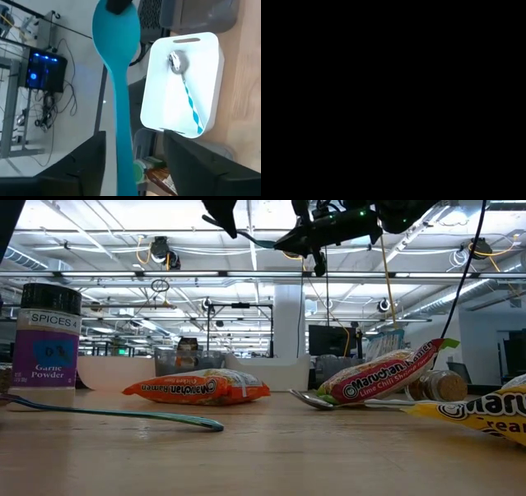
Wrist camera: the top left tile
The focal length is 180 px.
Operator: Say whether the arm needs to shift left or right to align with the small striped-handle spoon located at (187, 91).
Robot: right
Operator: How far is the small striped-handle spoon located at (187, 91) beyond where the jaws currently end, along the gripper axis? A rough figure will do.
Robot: about 29 cm
